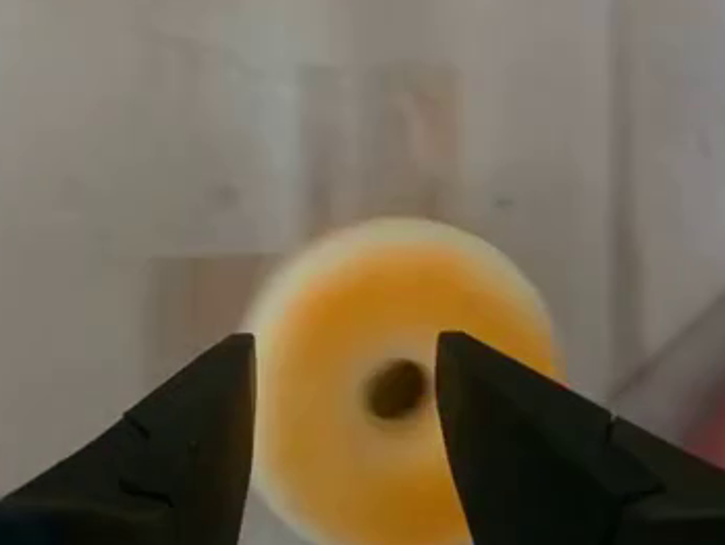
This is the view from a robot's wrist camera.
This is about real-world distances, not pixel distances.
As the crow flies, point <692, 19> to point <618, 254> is 2.6 inches.
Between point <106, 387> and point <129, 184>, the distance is 2.1 inches.
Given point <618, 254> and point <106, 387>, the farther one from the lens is point <618, 254>.
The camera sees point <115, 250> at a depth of 6.4 inches.
